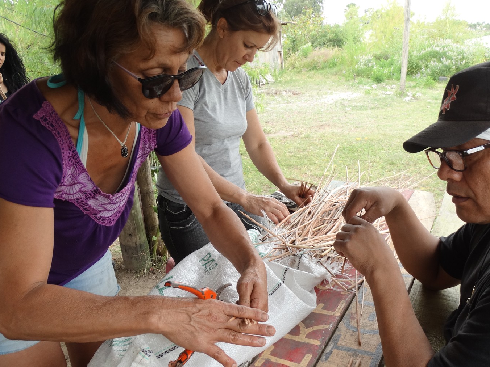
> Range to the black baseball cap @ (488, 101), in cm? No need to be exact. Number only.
70
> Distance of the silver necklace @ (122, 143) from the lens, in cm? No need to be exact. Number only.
85
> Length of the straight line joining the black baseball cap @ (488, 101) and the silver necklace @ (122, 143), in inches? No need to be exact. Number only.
24
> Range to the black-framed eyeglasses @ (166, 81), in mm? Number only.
754
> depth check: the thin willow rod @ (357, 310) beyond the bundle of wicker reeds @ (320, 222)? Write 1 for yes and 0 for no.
0
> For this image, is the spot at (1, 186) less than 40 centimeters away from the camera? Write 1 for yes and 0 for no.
0
